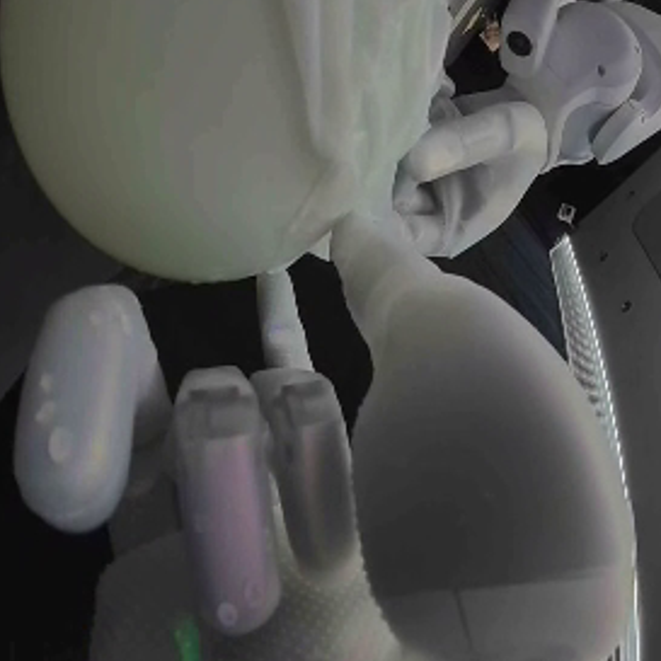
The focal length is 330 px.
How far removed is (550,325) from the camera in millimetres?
1678

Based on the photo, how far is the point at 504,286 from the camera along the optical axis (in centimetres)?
144.2

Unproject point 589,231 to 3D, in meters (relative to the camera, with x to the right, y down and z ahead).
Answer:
(2.065, -0.661, 2.055)

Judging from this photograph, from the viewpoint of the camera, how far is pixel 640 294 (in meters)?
1.362

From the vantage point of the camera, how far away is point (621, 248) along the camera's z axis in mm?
1652

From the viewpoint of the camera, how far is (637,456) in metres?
1.012

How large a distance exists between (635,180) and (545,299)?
1178 mm

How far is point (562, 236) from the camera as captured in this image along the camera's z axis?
2.341 meters

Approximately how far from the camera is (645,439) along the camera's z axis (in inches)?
39.82

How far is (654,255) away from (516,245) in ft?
3.005

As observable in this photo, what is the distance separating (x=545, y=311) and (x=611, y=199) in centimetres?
118.7

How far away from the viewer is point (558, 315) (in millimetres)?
1854

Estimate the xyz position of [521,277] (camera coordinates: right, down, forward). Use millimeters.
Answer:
(1099, -253, 1668)

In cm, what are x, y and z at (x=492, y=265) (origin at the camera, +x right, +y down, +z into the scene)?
(79.0, -26.2, 145.9)

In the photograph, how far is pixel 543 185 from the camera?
7.252 ft
